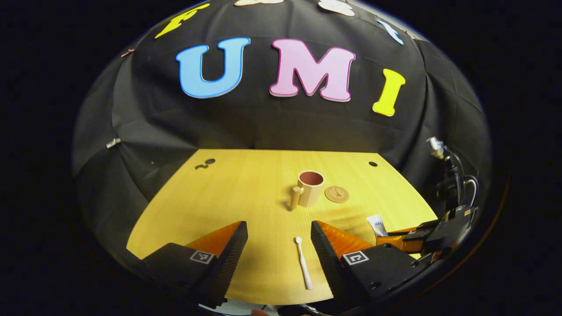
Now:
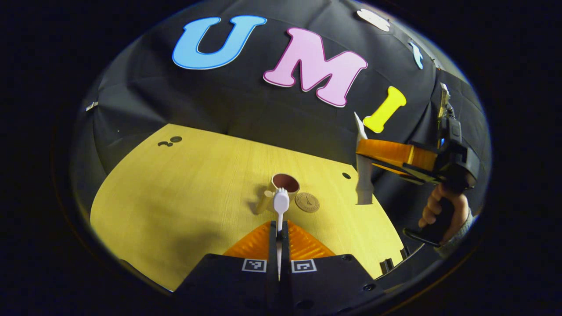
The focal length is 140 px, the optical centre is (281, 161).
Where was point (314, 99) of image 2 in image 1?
[321, 100]
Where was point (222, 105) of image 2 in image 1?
[242, 123]
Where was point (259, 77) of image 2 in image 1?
[266, 92]
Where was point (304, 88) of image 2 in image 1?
[309, 93]
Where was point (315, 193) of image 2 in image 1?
[343, 184]
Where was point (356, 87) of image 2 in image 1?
[353, 79]
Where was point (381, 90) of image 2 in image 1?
[377, 75]
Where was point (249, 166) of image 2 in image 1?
[280, 172]
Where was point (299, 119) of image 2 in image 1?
[313, 121]
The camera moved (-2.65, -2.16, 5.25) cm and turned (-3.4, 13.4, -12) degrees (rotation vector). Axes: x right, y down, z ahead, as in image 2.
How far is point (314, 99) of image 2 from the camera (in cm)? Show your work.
Match in image 1: (321, 100)
Lens distortion: too large to triangulate
Depth ≈ 50.4 cm
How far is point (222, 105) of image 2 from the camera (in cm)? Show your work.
Match in image 1: (242, 123)
Lens distortion: too large to triangulate
Depth ≈ 48.1 cm
